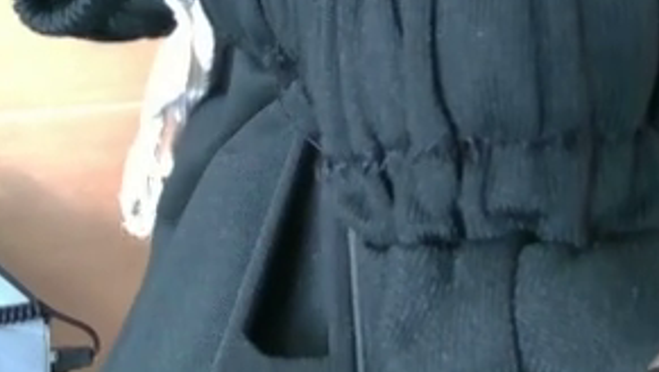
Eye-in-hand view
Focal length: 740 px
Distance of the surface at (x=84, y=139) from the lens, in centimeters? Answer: About 114.3 cm.
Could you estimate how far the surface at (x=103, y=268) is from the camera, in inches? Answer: Somewhere near 42.5 in.
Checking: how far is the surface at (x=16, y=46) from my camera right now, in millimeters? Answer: I'd estimate 1163 mm.
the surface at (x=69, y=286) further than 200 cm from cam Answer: No
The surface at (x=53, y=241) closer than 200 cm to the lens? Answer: Yes
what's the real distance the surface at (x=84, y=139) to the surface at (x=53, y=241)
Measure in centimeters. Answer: 17.0 cm
